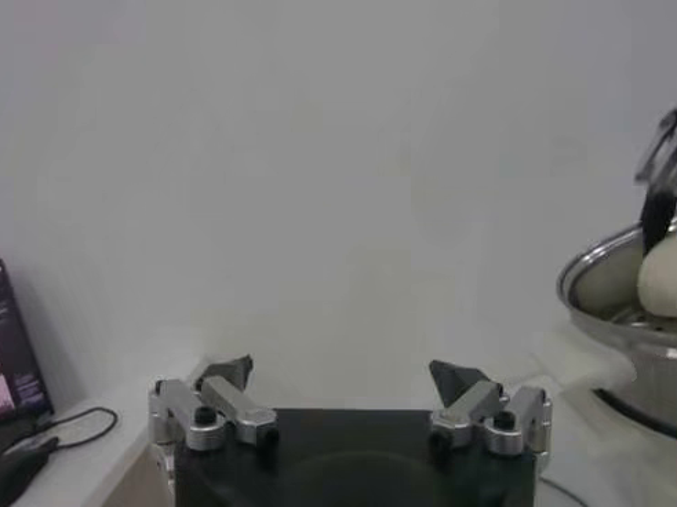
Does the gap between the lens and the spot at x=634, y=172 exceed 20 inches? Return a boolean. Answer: True
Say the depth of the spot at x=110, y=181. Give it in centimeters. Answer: Around 70 centimeters.
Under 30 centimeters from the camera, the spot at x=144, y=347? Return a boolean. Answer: False
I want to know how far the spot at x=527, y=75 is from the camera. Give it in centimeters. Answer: Around 63 centimeters.
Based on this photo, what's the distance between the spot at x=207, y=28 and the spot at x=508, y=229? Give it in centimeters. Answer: Around 52 centimeters.
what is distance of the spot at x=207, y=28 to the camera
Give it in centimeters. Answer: Around 66 centimeters.
